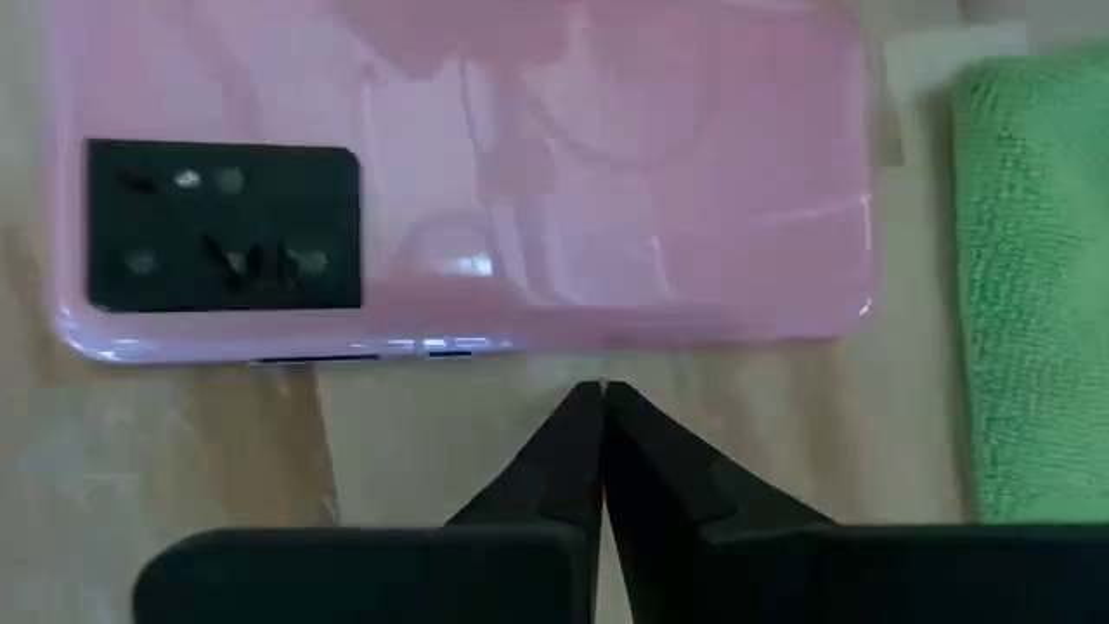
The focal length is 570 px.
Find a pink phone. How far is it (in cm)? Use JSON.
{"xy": [371, 179], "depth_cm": 9.6}
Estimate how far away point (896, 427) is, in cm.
12.2
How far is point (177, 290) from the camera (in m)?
0.088
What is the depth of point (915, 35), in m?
0.129
